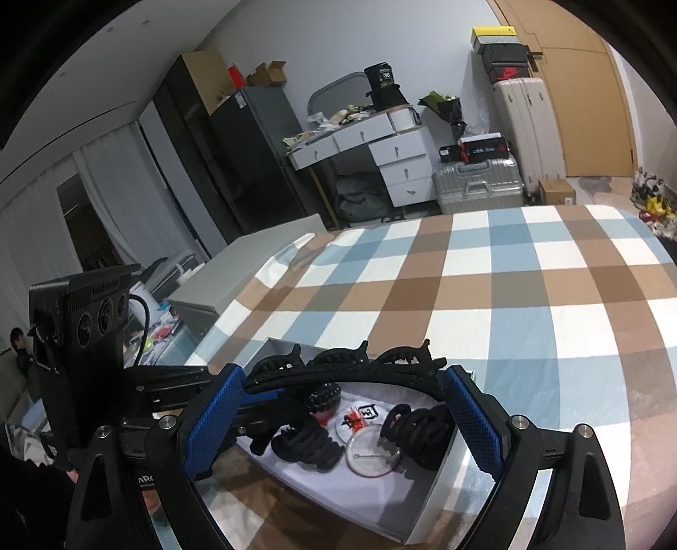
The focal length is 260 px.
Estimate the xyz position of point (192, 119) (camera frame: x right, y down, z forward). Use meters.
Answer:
(-1.488, -1.699, 1.793)

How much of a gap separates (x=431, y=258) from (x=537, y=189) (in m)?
1.318

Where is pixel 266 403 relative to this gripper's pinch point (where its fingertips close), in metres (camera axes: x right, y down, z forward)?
(-0.047, 0.027, 0.007)

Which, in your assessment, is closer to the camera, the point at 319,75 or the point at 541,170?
the point at 541,170

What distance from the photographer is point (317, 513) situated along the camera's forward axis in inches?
5.43

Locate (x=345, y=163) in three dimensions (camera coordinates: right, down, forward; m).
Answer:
(0.004, -1.087, 1.997)

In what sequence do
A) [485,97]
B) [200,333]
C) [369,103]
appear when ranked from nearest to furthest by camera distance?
1. [200,333]
2. [485,97]
3. [369,103]

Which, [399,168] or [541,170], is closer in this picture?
[541,170]

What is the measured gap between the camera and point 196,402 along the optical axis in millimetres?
76

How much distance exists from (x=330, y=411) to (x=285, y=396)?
2.86 inches

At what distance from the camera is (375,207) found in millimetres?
1803

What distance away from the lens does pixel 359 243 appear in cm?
49.3

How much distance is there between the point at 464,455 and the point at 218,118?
2.434 metres

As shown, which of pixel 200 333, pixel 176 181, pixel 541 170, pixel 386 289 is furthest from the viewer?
pixel 176 181

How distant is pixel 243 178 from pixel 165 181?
1.440 metres

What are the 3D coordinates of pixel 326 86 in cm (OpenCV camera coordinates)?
(-14.5, -161.7, 156.5)

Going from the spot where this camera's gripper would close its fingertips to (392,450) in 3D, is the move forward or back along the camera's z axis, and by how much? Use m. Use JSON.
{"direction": "forward", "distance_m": 0.030}

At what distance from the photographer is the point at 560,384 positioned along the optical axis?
137mm

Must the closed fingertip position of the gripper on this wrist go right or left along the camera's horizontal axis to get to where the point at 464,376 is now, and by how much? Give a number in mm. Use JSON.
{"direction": "right", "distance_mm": 48}

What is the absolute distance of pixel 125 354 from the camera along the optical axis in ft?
2.785

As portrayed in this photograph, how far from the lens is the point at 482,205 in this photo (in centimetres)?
112.9

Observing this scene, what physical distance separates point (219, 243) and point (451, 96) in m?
2.754

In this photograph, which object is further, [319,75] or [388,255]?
[319,75]

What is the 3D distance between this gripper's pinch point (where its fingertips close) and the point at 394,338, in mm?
138

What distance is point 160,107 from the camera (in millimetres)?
1756

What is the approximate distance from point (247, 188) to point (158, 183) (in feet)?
5.294

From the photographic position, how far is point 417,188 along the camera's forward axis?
1511mm
